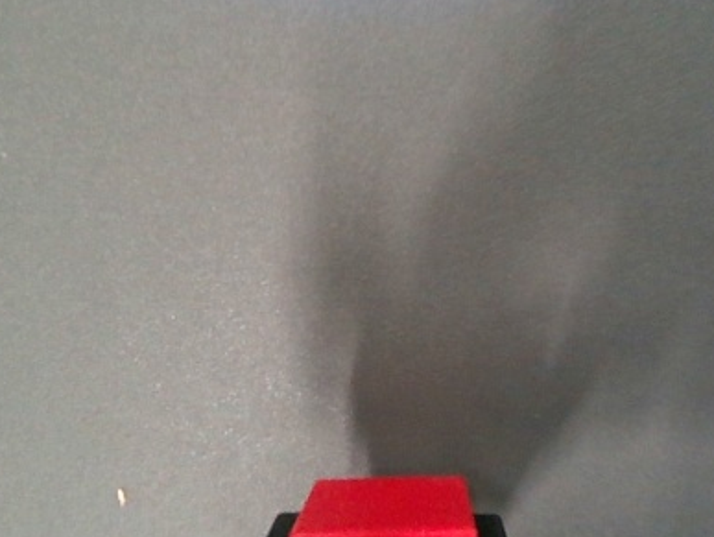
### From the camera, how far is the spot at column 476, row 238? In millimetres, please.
About 161 mm.

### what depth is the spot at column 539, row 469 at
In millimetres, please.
About 170 mm.

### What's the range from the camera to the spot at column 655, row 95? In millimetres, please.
About 149 mm.

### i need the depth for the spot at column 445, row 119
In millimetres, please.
About 156 mm.

